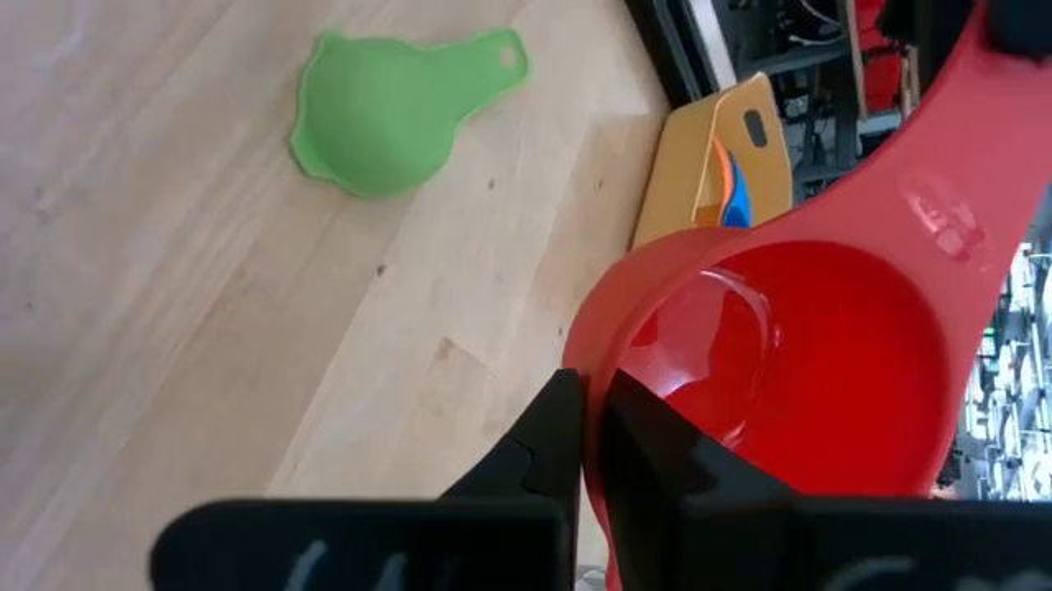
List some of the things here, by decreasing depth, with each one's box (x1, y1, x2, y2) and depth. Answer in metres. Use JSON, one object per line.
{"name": "yellow cardboard box", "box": [633, 74, 792, 248], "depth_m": 0.391}
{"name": "green spoon rest", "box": [289, 28, 529, 197], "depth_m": 0.184}

